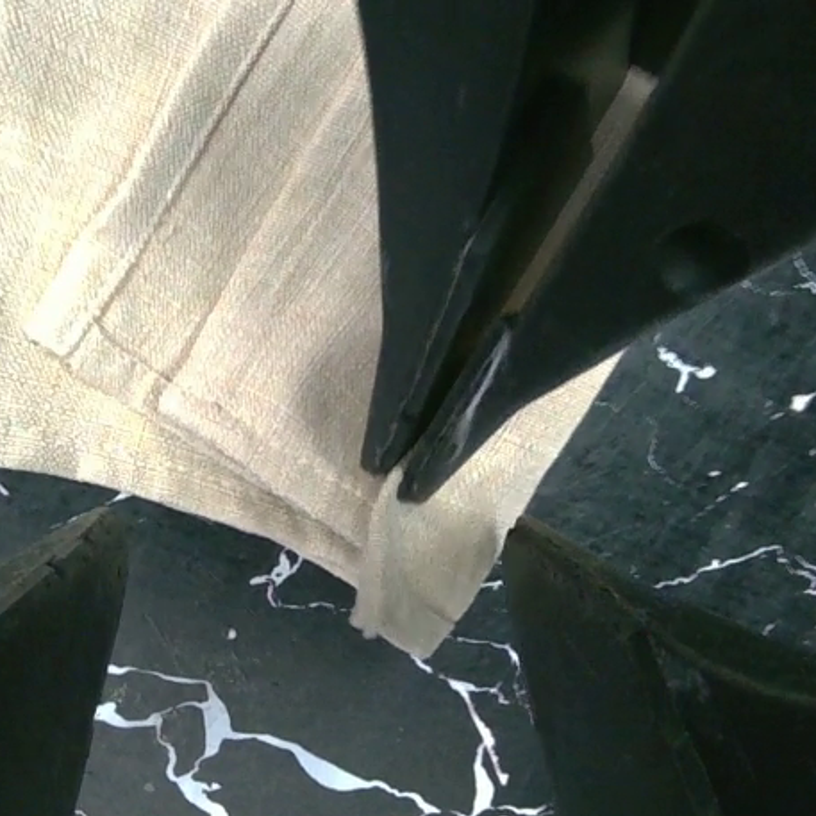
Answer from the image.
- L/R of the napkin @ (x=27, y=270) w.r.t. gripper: left
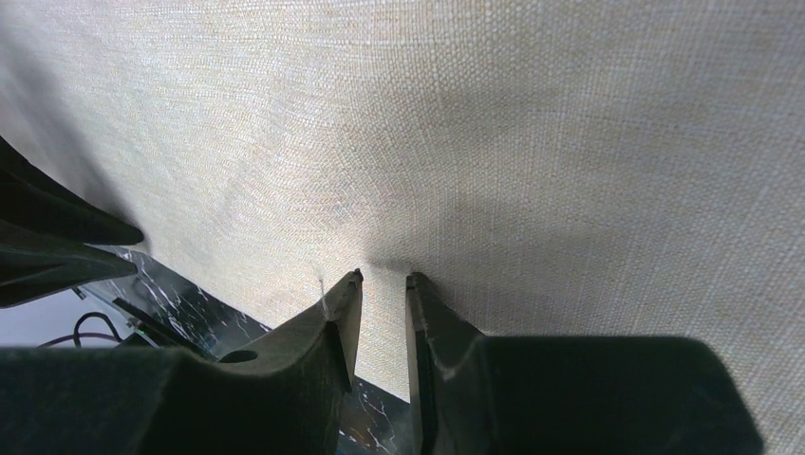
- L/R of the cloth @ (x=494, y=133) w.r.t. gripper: right
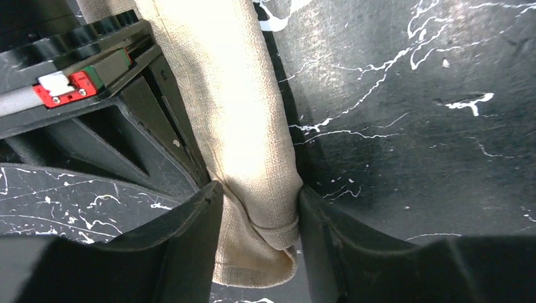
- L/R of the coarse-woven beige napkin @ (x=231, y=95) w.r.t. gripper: left
